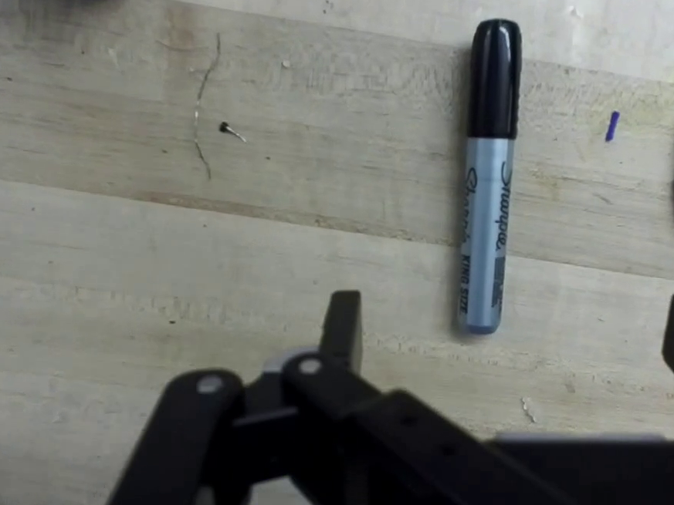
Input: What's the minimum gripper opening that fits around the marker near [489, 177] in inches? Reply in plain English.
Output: The breadth of the marker near [489, 177] is about 0.8 inches.
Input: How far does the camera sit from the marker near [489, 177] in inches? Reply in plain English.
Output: The distance from the camera to the marker near [489, 177] is 9.7 inches.
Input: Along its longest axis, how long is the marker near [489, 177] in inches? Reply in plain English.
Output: Physically, the marker near [489, 177] is about 5.4 inches in length.
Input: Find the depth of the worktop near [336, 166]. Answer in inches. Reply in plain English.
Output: The distance between the camera and the worktop near [336, 166] comes out to 10.5 inches.
